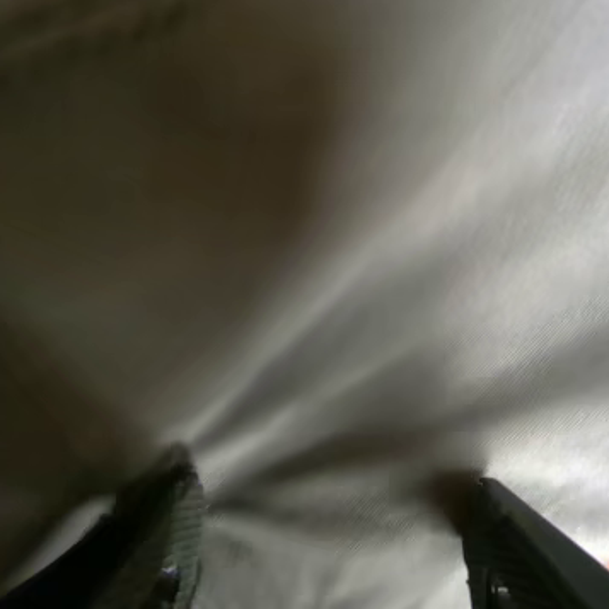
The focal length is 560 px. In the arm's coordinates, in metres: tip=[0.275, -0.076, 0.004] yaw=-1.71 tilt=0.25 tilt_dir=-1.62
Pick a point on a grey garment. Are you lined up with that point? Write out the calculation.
Grey garment: at (365, 241)
Spot straight below the gripper: (309, 433)
Gap right in the image ~ 0.010 m
Gap up in the image ~ 0.040 m
Image right, in the arm's axes = (cos(yaw), sin(yaw)) = (cos(-1.71), sin(-1.71)) = (-0.139, -0.990)
Image up, in the arm's axes = (-sin(yaw), cos(yaw)) = (0.990, -0.139)
Move = gap right * image right + gap up * image up = 0.010 * (-0.139, -0.990) + 0.040 * (0.990, -0.139) = (0.038, -0.015) m
New position = tip + move = (0.275, -0.076) + (0.038, -0.015) = (0.313, -0.091) m
Length of the move = sqrt(0.038**2 + (-0.015)**2) = 0.041 m
Lined up (within 0.02 m)? 0.041 >= 0.02, so no
